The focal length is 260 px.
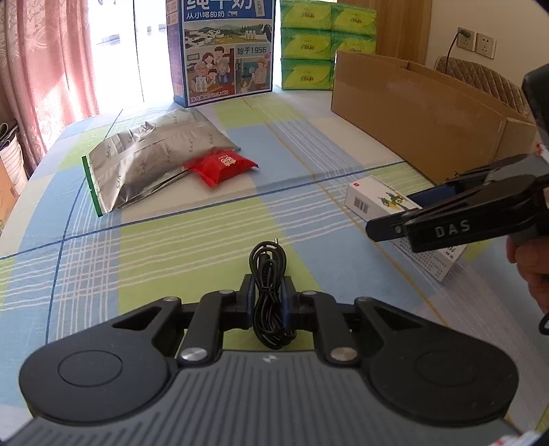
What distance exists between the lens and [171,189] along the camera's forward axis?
26.7 cm

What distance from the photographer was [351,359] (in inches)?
2.26

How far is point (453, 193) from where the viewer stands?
181mm

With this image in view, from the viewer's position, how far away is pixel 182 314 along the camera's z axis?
8.9cm

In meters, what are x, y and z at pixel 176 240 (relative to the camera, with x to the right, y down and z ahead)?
(-0.081, 0.019, 0.213)

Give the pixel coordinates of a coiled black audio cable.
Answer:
(271, 292)

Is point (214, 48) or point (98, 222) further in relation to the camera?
point (214, 48)

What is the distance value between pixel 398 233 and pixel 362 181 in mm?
78

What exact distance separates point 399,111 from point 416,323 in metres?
0.333

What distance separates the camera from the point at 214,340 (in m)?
0.067

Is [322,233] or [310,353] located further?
[322,233]

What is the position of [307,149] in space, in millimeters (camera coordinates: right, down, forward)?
(53, -96, 342)

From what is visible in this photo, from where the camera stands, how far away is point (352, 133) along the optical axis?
394 millimetres

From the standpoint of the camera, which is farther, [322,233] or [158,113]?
[158,113]

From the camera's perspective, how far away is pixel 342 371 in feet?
0.174

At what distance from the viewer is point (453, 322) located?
14.6 centimetres

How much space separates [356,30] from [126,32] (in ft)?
4.264

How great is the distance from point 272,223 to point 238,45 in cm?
43.5
